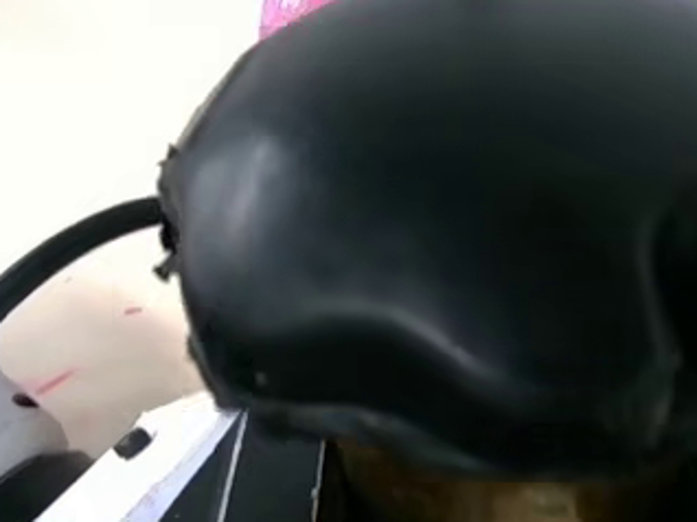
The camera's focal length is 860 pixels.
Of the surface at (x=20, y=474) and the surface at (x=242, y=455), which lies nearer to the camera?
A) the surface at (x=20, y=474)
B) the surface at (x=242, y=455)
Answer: B
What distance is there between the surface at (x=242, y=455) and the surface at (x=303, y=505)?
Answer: 0.8 cm
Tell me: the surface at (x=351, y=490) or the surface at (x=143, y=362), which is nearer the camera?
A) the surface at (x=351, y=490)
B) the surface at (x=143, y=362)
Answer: A
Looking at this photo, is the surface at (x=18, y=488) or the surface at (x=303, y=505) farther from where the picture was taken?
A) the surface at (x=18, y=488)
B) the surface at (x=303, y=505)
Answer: A
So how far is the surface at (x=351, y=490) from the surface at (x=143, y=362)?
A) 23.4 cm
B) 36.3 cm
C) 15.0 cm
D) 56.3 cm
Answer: A
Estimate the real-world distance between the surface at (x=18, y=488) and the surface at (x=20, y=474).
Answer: 0.3 cm
